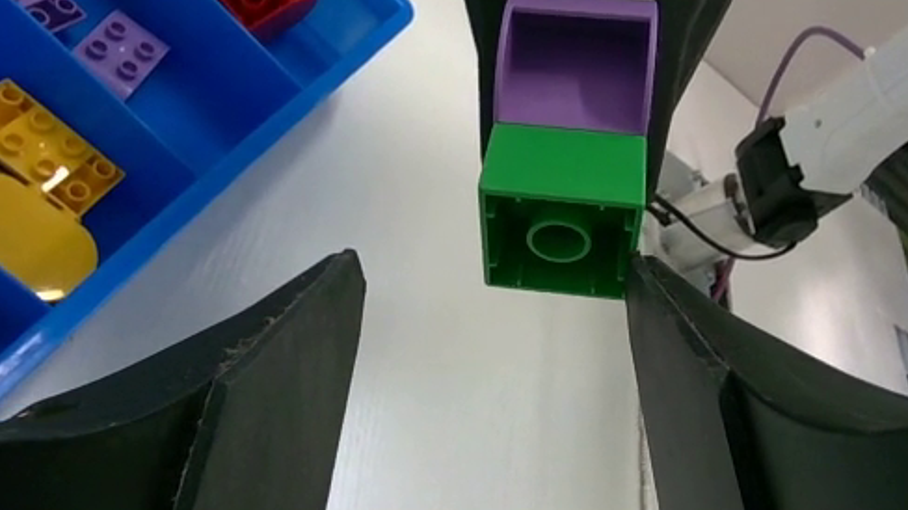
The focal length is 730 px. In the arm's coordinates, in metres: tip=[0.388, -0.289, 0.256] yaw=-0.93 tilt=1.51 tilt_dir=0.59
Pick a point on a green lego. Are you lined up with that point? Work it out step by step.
Green lego: at (562, 224)
Where the gripper would land if it went straight down: (491, 272)
Error right in the picture ≈ 0.003 m
Error up in the picture ≈ 0.003 m
Picture right, in the arm's axes = (cos(yaw), sin(yaw)) = (cos(-0.93), sin(-0.93)) = (0.598, -0.802)
Picture up, in the arm's axes = (-sin(yaw), cos(yaw)) = (0.802, 0.598)
Move = error right × picture right + error up × picture up = 0.003 × (0.598, -0.802) + 0.003 × (0.802, 0.598) = (0.004, -0.001) m
Target = tip + move = (0.388, -0.289) + (0.004, -0.001) = (0.392, -0.290) m
Distance to move = √(0.004² + (-0.001)²) = 0.004 m
Lined up (within 0.02 m)? 0.004 < 0.02, so yes
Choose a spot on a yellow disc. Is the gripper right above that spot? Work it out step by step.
Yellow disc: at (4, 241)
Where the gripper would land if it went straight down: (491, 272)
Error right in the picture ≈ -0.082 m
Error up in the picture ≈ 0.074 m
Picture right, in the arm's axes = (cos(yaw), sin(yaw)) = (cos(-0.93), sin(-0.93)) = (0.598, -0.802)
Picture up, in the arm's axes = (-sin(yaw), cos(yaw)) = (0.802, 0.598)
Move = error right × picture right + error up × picture up = -0.082 × (0.598, -0.802) + 0.074 × (0.802, 0.598) = (0.010, 0.110) m
Target = tip + move = (0.388, -0.289) + (0.010, 0.110) = (0.398, -0.179) m
Distance to move = √(0.010² + 0.110²) = 0.110 m
Lined up (within 0.02 m)? 0.110 ≥ 0.02, so no
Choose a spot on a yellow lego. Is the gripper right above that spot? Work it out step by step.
Yellow lego: at (36, 144)
Where the gripper would land if it went straight down: (491, 272)
Error right in the picture ≈ -0.088 m
Error up in the picture ≈ 0.127 m
Picture right, in the arm's axes = (cos(yaw), sin(yaw)) = (cos(-0.93), sin(-0.93)) = (0.598, -0.802)
Picture up, in the arm's axes = (-sin(yaw), cos(yaw)) = (0.802, 0.598)
Move = error right × picture right + error up × picture up = -0.088 × (0.598, -0.802) + 0.127 × (0.802, 0.598) = (0.049, 0.147) m
Target = tip + move = (0.388, -0.289) + (0.049, 0.147) = (0.437, -0.142) m
Distance to move = √(0.049² + 0.147²) = 0.155 m
Lined up (within 0.02 m)? 0.155 ≥ 0.02, so no
